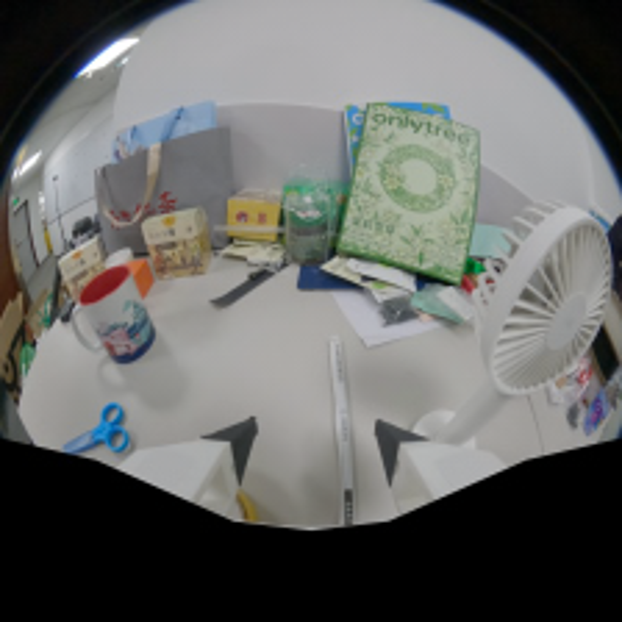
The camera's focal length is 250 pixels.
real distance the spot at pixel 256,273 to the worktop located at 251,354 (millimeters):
154
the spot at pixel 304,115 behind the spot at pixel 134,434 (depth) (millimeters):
185
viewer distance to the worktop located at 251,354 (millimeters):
252
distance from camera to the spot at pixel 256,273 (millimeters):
364
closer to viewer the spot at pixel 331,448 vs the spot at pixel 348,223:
spot at pixel 331,448
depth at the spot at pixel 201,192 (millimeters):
347
